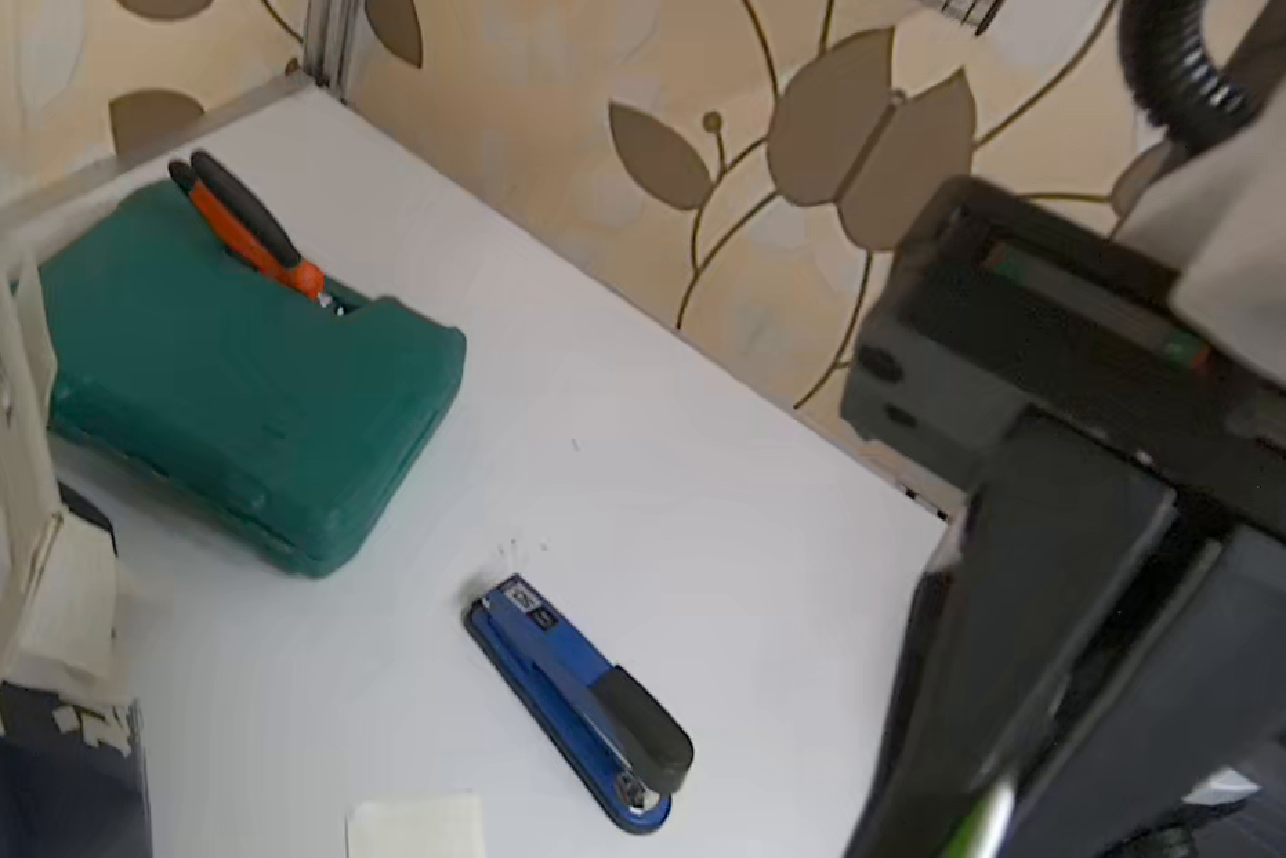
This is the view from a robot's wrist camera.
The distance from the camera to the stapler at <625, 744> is 493 mm.
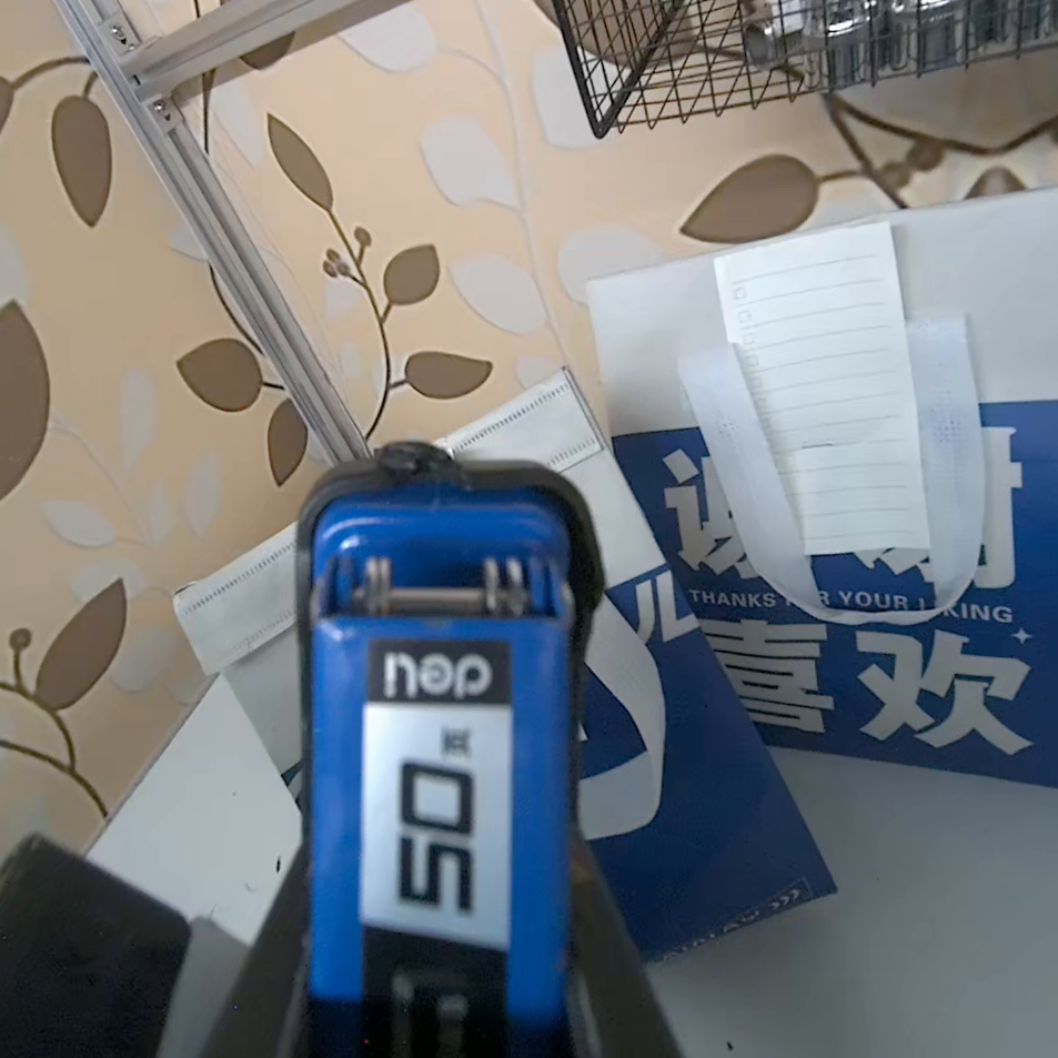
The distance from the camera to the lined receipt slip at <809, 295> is 327 mm.
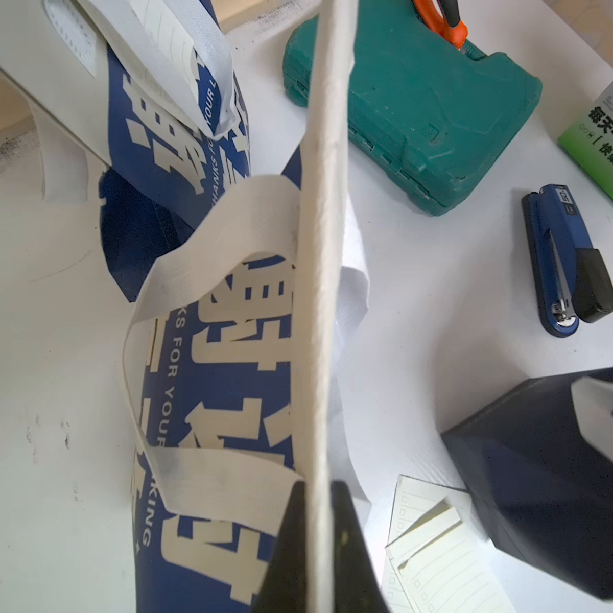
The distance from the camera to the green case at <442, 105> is 351 mm.
